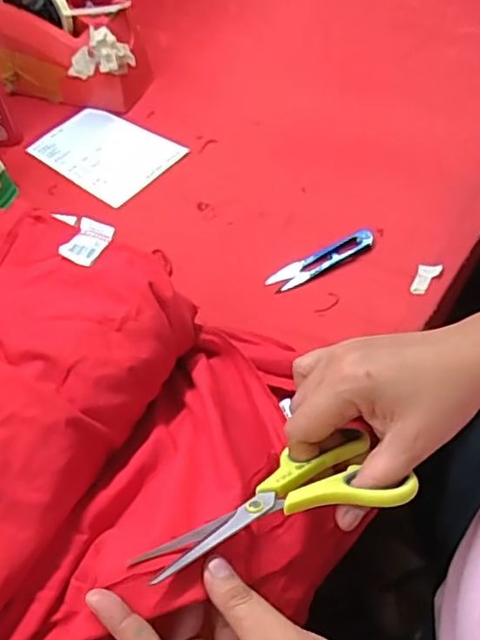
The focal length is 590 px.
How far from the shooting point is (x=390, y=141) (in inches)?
27.72

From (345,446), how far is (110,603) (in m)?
0.187

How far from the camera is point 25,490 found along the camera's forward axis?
371 millimetres

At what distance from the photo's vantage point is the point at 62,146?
28.65 inches

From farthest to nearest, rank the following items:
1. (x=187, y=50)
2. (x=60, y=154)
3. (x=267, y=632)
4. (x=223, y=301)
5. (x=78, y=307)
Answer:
(x=187, y=50) → (x=60, y=154) → (x=223, y=301) → (x=78, y=307) → (x=267, y=632)

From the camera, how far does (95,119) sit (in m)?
0.764

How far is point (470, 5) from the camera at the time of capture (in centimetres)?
85.8

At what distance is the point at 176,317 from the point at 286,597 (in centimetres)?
22.4

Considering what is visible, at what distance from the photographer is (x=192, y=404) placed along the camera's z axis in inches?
18.22

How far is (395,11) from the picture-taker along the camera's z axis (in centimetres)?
87.8

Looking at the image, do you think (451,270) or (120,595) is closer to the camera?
(120,595)

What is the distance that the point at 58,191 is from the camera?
2.222ft

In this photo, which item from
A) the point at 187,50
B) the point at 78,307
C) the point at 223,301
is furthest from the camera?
the point at 187,50

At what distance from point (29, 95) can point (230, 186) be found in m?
0.320

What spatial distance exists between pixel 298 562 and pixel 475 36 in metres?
0.692

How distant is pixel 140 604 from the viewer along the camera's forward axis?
0.285 meters

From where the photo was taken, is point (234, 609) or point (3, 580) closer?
point (234, 609)

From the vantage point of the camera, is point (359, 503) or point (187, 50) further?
point (187, 50)

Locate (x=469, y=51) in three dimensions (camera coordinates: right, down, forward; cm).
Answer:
(26.3, -29.8, 79.8)

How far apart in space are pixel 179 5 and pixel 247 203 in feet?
1.350

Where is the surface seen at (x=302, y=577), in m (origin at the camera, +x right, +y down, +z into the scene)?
(0.045, 0.182, 0.389)

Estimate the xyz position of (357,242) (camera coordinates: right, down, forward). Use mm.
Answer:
(107, -65, 589)

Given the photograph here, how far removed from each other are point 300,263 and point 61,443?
293 millimetres
